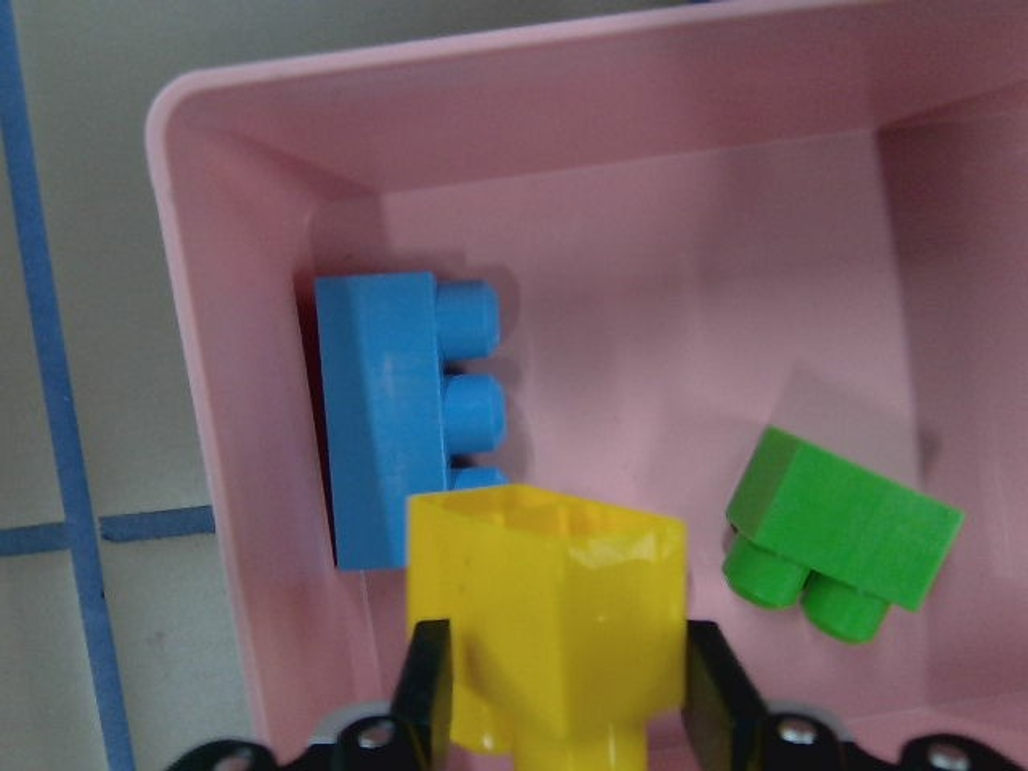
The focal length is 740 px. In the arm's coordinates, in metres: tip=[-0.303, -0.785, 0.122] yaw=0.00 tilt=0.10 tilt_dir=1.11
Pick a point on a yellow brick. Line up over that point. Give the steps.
Yellow brick: pixel (546, 617)
Spot straight below the gripper: (576, 655)
Error right in the image ≈ -0.008 m
Error up in the image ≈ 0.018 m
Image right, in the arm's axes = (cos(yaw), sin(yaw)) = (cos(0.00), sin(0.00)) = (1.000, 0.000)
Image up, in the arm's axes = (-sin(yaw), cos(yaw)) = (0.000, 1.000)
Move = error right × image right + error up × image up = -0.008 × (1.000, 0.000) + 0.018 × (0.000, 1.000) = (-0.008, 0.018) m
New position = tip + move = (-0.303, -0.785) + (-0.008, 0.018) = (-0.311, -0.767) m
Distance to move = √((-0.008)² + 0.018²) = 0.01970 m
Lined up to begin with (within 0.02 m)? 0.01970 < 0.02, so yes
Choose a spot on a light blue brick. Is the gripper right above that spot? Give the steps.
Light blue brick: pixel (387, 418)
Spot straight below the gripper: (576, 655)
Error right in the image ≈ -0.051 m
Error up in the image ≈ 0.047 m
Image right, in the arm's axes = (cos(yaw), sin(yaw)) = (cos(0.00), sin(0.00)) = (1.000, 0.000)
Image up, in the arm's axes = (-sin(yaw), cos(yaw)) = (0.000, 1.000)
Move = error right × image right + error up × image up = -0.051 × (1.000, 0.000) + 0.047 × (0.000, 1.000) = (-0.051, 0.047) m
New position = tip + move = (-0.303, -0.785) + (-0.051, 0.047) = (-0.354, -0.738) m
Distance to move = √((-0.051)² + 0.047²) = 0.069 m
Lined up (within 0.02 m)? 0.069 ≥ 0.02, so no
